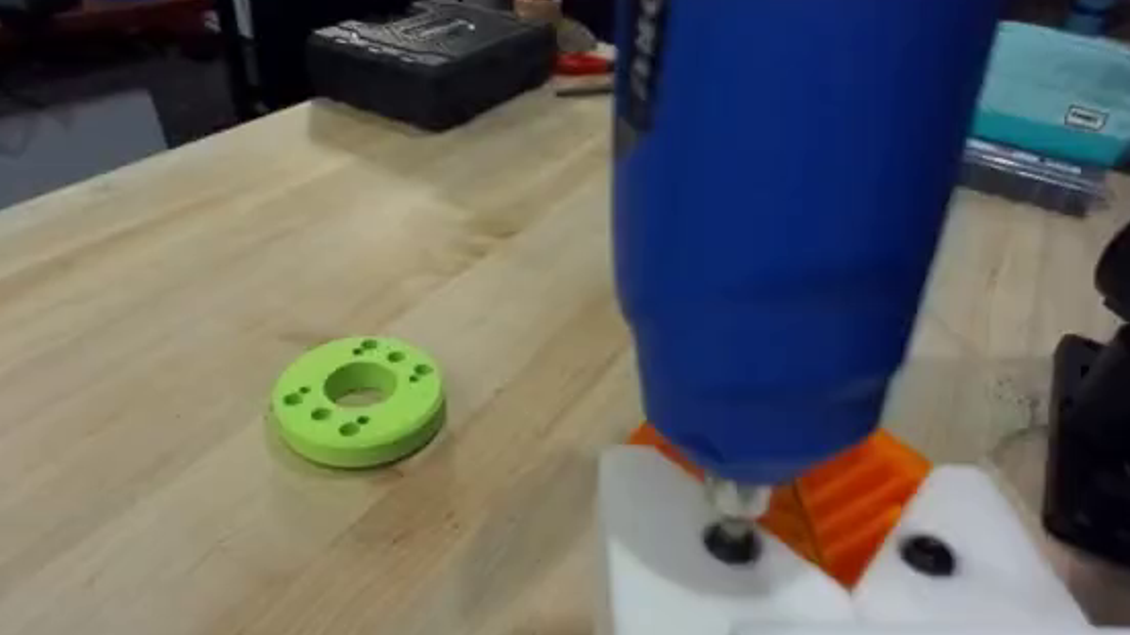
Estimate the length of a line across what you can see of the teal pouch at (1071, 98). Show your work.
Real span ~ 10.9 cm
Edges: (1056, 156), (1088, 37)
Span in the image = sqrt((1088 - 1056)**2 + (156 - 37)**2) = 123 px
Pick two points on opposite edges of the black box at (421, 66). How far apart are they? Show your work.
Real span ~ 26.0 cm
Edges: (310, 66), (551, 66)
Span in the image = 551 - 310 = 241 px
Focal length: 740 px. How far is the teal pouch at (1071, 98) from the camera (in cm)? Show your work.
Depth = focal length * real span / span in the image = 740 * 10.9 / 123 = 65.6 cm
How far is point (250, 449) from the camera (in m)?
0.38
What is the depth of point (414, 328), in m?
0.48
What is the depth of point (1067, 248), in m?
0.64
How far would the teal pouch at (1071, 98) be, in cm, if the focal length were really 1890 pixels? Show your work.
Depth = focal length * real span / span in the image = 1890 * 10.9 / 123 = 167.5 cm
